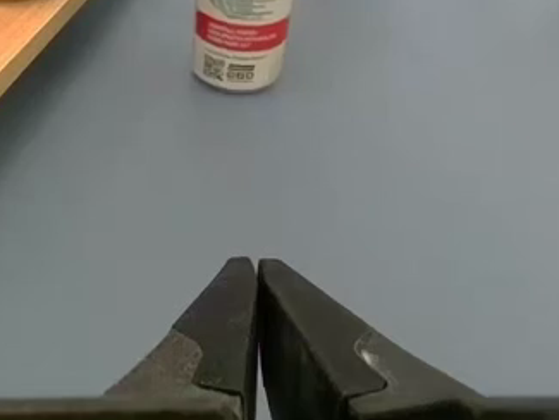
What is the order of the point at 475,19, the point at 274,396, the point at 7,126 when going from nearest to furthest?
1. the point at 274,396
2. the point at 7,126
3. the point at 475,19

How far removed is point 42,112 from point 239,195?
0.13 m

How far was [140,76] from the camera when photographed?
0.35 m

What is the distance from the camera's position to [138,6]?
417 mm

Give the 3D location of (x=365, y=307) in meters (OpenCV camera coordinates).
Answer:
(0.035, 0.041, 0.245)

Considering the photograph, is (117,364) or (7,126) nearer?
(117,364)

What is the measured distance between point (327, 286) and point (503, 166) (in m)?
0.15

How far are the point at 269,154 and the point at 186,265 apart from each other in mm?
93

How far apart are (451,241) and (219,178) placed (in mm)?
118

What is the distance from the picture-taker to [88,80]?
0.34m

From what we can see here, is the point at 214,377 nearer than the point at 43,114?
Yes

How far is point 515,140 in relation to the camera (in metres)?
0.35

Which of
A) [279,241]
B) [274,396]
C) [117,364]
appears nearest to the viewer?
[274,396]

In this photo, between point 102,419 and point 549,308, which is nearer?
point 102,419

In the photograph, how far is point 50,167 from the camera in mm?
275

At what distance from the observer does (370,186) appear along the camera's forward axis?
0.992 ft

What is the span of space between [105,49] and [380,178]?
203 millimetres

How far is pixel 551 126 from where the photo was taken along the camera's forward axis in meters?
0.37

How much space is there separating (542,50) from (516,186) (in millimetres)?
181

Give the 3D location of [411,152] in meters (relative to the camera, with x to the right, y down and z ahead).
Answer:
(0.074, -0.033, 0.331)

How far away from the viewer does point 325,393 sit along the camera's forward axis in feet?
0.21

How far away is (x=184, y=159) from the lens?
296mm

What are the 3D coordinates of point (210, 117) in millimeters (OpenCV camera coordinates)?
(-42, -55, 326)
